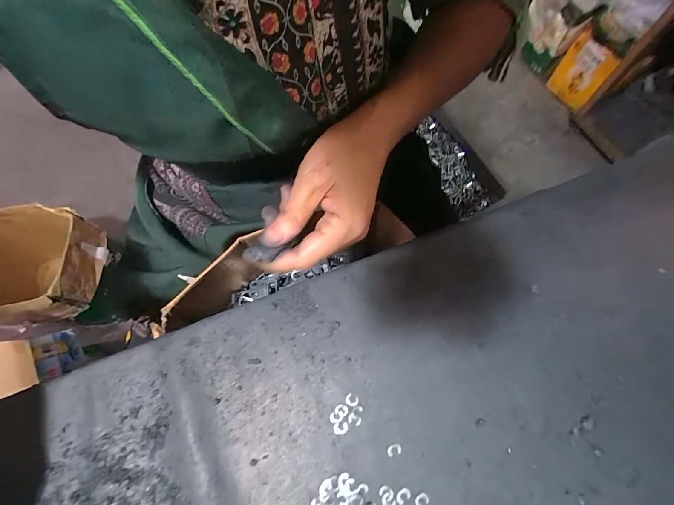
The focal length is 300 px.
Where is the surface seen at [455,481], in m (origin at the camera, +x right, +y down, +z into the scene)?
(0.070, 0.135, 0.179)

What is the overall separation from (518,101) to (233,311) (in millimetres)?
1386

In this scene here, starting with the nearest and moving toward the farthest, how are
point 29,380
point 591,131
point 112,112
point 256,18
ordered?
point 256,18 → point 112,112 → point 29,380 → point 591,131

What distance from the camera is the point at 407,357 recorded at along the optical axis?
8.04 inches

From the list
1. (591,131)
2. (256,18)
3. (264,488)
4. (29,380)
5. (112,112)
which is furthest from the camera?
(591,131)

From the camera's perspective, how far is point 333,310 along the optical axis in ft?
0.709

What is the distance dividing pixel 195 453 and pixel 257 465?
38mm

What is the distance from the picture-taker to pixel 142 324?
40.6 cm

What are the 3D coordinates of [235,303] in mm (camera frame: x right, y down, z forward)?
(-137, 69, 411)

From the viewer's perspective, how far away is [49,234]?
3.382 feet

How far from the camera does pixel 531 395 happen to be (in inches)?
7.63

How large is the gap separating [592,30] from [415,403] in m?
1.366

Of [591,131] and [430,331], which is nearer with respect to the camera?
[430,331]

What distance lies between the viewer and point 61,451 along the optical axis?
0.189m

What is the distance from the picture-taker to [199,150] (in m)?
0.230

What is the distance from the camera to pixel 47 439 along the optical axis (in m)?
0.191

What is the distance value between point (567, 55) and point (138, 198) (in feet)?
4.564

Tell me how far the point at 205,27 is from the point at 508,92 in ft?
4.586

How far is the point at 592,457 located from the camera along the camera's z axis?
18.1 centimetres

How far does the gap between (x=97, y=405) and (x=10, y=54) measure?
21.8cm

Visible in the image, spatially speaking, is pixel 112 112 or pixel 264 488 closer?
pixel 264 488

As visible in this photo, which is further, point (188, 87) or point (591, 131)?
point (591, 131)

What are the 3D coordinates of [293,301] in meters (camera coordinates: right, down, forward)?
(-0.032, 0.036, 0.219)
